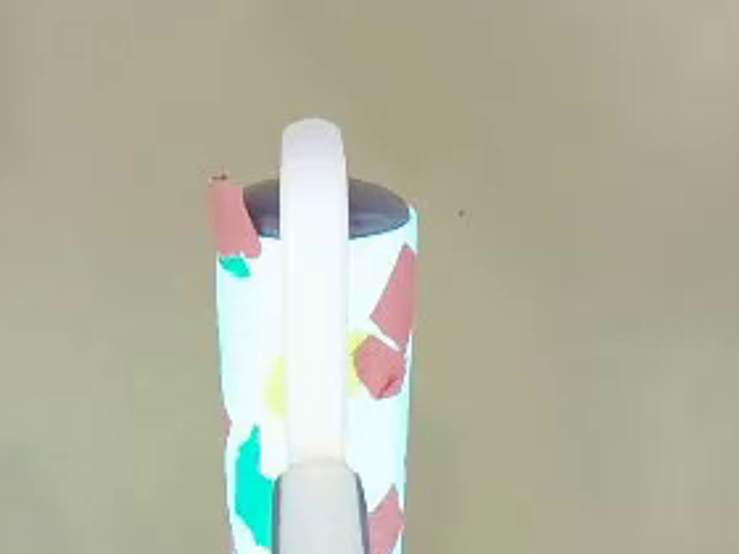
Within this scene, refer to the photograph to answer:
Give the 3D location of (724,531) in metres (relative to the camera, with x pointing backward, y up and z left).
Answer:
(-0.476, -0.131, -0.190)

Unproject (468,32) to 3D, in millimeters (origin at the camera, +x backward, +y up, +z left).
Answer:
(-409, 107, -43)

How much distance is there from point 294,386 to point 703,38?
32.1cm

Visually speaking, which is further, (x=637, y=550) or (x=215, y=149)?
(x=637, y=550)

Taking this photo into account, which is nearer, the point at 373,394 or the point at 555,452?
the point at 373,394

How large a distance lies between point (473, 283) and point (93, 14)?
0.206 meters

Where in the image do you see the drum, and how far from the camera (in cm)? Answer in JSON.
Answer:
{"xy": [252, 360], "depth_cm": 19.6}

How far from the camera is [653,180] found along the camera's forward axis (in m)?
0.432

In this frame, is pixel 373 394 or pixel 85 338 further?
pixel 85 338

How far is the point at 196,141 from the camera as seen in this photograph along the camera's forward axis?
40.8 centimetres

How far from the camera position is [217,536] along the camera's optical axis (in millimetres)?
451

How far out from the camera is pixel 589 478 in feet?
1.521

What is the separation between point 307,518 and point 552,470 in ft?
1.068

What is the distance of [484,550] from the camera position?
1.538ft

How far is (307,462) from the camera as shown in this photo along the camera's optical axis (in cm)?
17.4

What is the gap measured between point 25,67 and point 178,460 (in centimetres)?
19.4

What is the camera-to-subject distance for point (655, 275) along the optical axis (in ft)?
1.451

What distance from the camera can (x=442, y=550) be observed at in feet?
1.533
